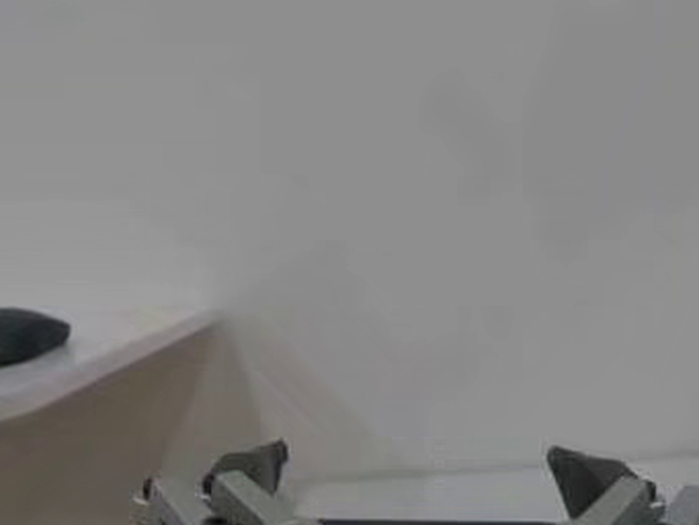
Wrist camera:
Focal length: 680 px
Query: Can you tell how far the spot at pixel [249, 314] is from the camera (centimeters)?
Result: 72.7 cm.
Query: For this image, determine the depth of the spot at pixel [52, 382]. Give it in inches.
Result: 17.9 in.
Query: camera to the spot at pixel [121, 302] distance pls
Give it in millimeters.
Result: 747 mm.
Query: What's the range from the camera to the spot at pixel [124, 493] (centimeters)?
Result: 78.2 cm.
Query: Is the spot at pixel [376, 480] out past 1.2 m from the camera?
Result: No.
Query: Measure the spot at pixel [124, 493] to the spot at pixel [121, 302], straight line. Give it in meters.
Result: 0.225 m.
